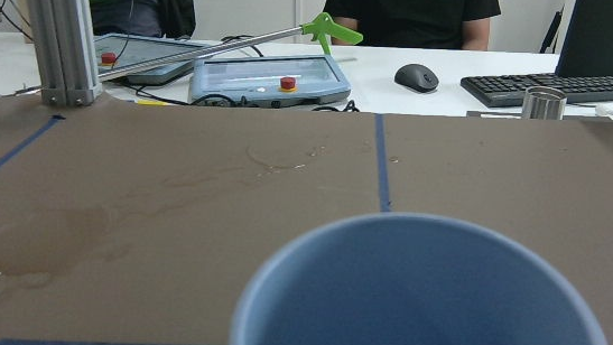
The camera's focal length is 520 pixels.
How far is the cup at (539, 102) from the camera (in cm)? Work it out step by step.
Physical size ≈ 5.4 cm
Endpoints: (523, 101), (563, 104)
Size in pixels = √((563 - 523)² + (104 - 101)²) = 40 px
Distance = focal length × physical size / size in pixels = 520 × 5.4 / 40 = 70.2 cm
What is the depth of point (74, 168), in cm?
53.2
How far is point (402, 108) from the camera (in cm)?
99.4
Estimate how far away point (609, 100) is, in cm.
107.1
